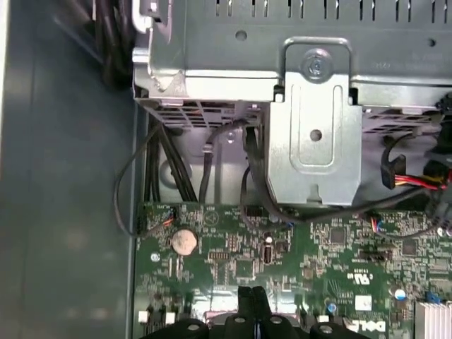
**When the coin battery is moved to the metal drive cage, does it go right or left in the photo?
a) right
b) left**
a)

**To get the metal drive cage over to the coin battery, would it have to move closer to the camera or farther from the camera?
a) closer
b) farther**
b)

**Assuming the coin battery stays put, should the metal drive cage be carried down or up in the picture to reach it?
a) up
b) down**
b)

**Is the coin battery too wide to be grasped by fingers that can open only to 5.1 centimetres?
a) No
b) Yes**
a)

